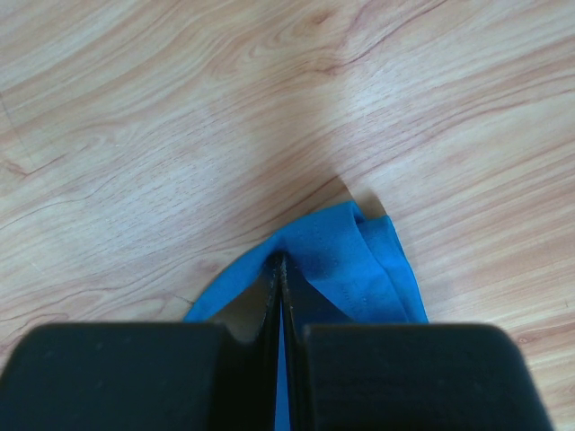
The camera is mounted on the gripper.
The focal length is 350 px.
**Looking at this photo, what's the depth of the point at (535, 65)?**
4.3 in

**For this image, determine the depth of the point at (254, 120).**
4.8 in

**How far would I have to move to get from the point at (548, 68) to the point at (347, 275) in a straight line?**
3.9 in

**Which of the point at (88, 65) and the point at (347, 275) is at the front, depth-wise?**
The point at (88, 65)

